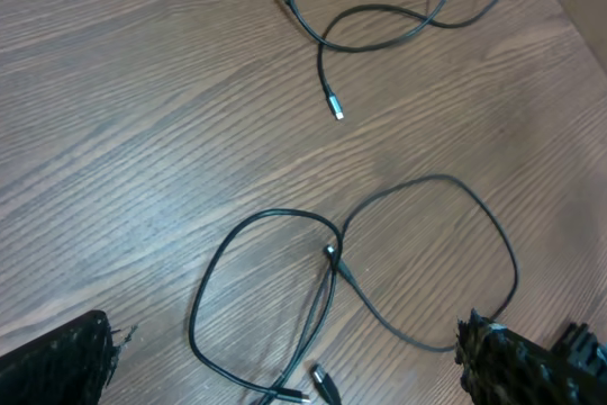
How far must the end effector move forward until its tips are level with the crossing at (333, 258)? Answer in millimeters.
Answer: 247 millimeters or so.
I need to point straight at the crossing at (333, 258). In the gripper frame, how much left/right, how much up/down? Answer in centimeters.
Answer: Shift 4.3 centimeters to the right and 14.8 centimeters down.
